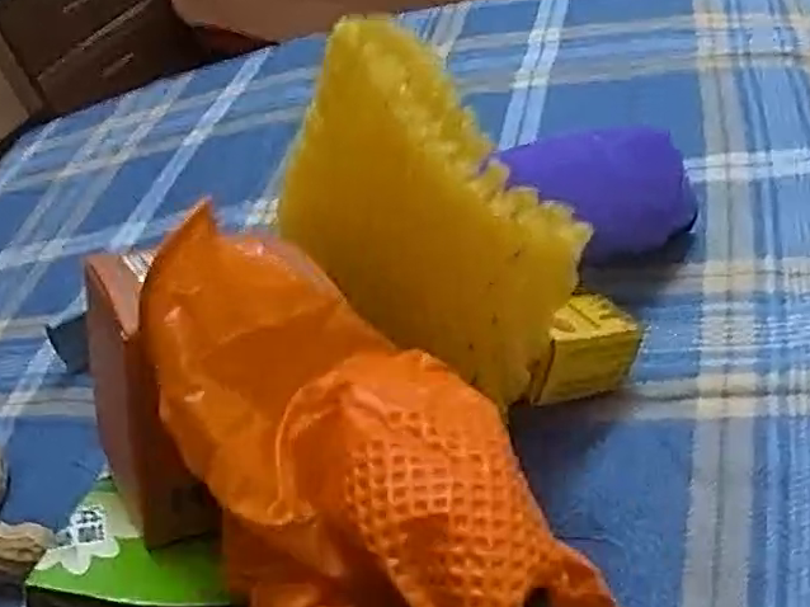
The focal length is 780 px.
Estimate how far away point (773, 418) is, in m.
0.156
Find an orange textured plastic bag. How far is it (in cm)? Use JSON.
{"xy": [392, 457], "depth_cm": 11.1}
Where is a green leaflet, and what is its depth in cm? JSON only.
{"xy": [139, 578], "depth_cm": 13.8}
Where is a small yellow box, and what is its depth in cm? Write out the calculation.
Position in the image: (588, 338)
Opposite edges: (570, 402), (609, 301)
Apparent span = √((609 − 570)² + (402 − 301)²) = 108 px
True span ≈ 2.3 cm
Depth = focal length × true span / apparent span = 780 × 2.3 / 108 = 16.6 cm
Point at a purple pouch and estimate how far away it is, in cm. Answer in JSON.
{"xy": [596, 193], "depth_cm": 17.0}
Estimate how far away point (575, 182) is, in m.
0.168
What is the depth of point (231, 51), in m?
1.619
